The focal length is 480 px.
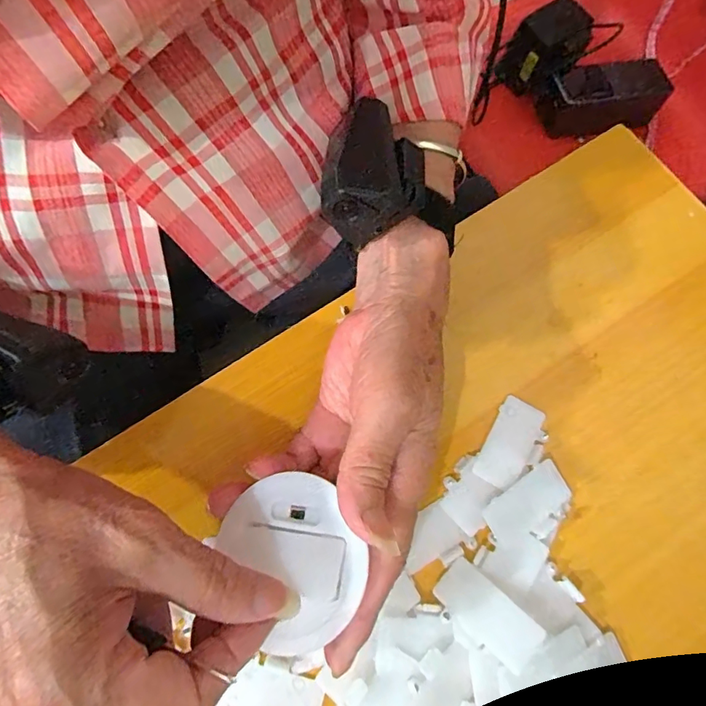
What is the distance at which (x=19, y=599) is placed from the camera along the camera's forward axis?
0.14 meters

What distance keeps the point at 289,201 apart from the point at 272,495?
15.5 centimetres

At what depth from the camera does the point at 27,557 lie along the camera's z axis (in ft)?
0.48

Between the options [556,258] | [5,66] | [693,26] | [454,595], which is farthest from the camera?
[693,26]

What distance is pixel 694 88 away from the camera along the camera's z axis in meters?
0.54

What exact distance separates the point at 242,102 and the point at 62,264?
0.394 feet

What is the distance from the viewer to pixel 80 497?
6.37 inches

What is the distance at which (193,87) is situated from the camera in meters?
0.21

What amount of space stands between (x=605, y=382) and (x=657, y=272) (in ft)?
0.26

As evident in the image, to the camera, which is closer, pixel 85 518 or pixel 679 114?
pixel 85 518

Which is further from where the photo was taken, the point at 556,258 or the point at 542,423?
the point at 556,258

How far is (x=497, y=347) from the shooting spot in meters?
0.27

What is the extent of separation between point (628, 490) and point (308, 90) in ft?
0.88

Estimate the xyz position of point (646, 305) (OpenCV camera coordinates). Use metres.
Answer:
(0.173, -0.028, 0.283)

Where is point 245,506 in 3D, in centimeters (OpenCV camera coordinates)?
(-4.7, 6.8, 21.2)

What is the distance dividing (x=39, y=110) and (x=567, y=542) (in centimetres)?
28.5

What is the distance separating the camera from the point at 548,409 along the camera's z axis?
0.27 m

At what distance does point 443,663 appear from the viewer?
8.53 inches

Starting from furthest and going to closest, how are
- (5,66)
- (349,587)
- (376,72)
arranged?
(376,72), (349,587), (5,66)

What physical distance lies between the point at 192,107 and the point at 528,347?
8.26 inches

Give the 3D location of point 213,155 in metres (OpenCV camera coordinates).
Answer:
(-0.066, -0.093, 0.226)

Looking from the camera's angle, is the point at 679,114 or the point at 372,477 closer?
the point at 372,477

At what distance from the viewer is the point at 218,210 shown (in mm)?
247
